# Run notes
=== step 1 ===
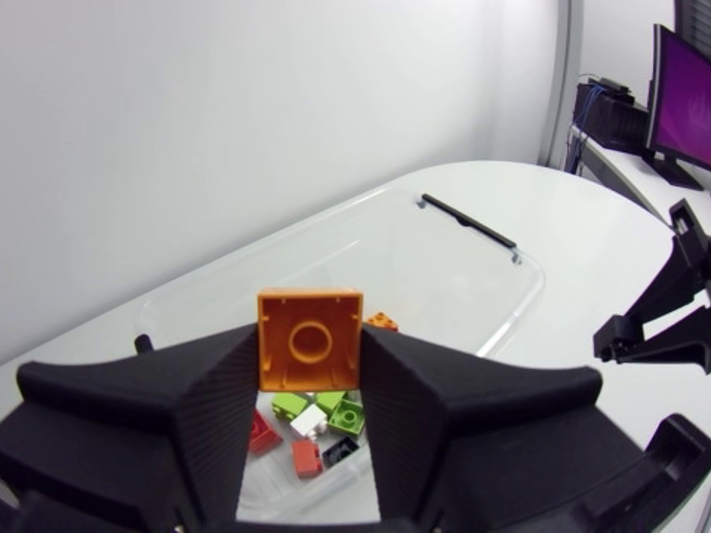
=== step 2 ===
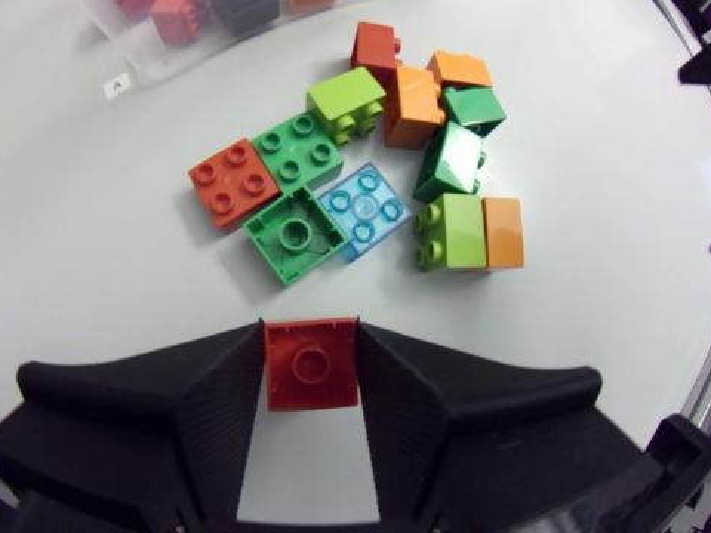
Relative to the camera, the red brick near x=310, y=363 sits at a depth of eleven centimetres.
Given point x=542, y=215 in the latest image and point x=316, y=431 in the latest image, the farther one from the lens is point x=542, y=215 in the latest image.
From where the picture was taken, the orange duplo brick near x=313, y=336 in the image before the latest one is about ten centimetres away.
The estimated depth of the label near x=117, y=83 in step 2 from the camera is fourteen centimetres.
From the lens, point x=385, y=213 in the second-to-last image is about thirty-four centimetres away.
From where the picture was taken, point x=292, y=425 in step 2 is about fifteen centimetres away.
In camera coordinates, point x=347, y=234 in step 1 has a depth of thirty-two centimetres.
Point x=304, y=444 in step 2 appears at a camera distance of fifteen centimetres.
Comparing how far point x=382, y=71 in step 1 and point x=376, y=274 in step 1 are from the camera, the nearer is point x=376, y=274 in step 1.
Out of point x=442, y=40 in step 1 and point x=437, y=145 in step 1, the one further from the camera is point x=437, y=145 in step 1.
